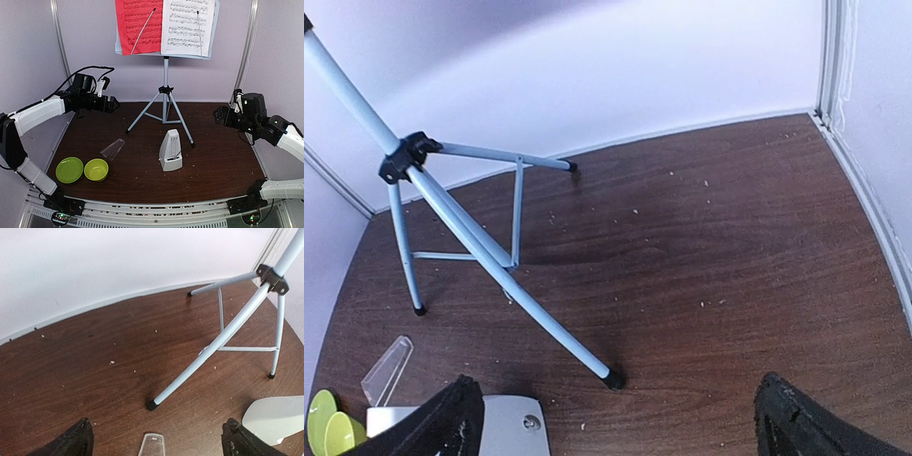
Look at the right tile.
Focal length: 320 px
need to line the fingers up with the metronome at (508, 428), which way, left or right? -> Left
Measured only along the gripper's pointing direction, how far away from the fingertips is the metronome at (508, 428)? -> 105 mm
